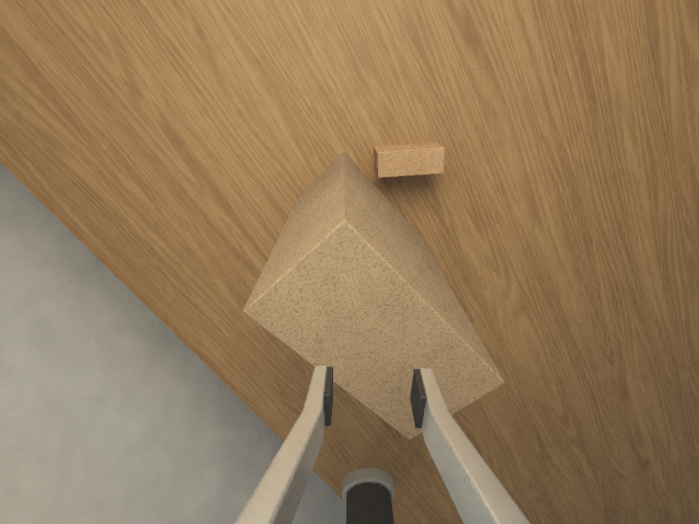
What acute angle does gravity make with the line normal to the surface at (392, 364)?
approximately 0 degrees
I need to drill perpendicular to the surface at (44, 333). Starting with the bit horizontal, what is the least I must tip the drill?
approximately 0 degrees
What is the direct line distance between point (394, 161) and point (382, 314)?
approximately 18.8 centimetres
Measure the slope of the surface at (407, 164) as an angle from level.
approximately 0 degrees
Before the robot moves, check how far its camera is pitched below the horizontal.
approximately 64 degrees
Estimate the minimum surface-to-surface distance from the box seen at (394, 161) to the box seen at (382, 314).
approximately 1.0 centimetres
